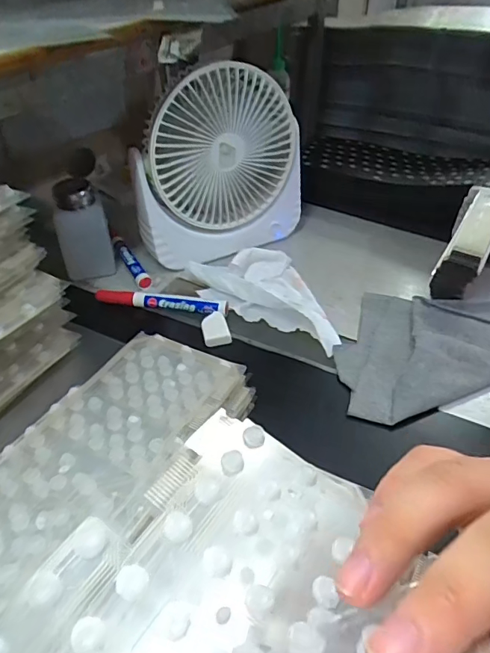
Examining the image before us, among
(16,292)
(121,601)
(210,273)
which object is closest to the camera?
(121,601)

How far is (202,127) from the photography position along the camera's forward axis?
478 millimetres

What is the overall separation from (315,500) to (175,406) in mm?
179

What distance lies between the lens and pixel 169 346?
41.3cm

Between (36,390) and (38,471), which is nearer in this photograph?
(38,471)

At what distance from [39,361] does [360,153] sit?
0.520 m

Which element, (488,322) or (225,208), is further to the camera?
(225,208)

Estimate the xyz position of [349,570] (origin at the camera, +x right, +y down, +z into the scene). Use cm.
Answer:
(3.1, 7.2, 14.2)

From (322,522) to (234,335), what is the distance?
285mm

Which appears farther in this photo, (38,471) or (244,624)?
(38,471)

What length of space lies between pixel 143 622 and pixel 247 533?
0.046 meters

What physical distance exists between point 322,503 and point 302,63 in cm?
67.7

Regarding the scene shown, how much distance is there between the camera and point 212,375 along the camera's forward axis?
1.271 ft

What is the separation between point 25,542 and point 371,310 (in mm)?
368

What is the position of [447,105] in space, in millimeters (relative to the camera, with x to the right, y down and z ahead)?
(298, -325, 704)

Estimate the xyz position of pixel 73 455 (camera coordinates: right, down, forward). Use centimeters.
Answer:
(-11.8, 8.8, 32.9)

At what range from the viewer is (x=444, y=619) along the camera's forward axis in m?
0.116

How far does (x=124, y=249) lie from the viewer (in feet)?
1.877

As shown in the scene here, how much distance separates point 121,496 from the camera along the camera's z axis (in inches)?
12.01

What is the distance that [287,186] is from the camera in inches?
22.69

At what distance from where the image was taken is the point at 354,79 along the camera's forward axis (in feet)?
2.418

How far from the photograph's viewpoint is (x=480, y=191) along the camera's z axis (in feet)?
1.740

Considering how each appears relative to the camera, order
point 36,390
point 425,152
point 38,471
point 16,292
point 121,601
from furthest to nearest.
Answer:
point 425,152
point 36,390
point 16,292
point 38,471
point 121,601
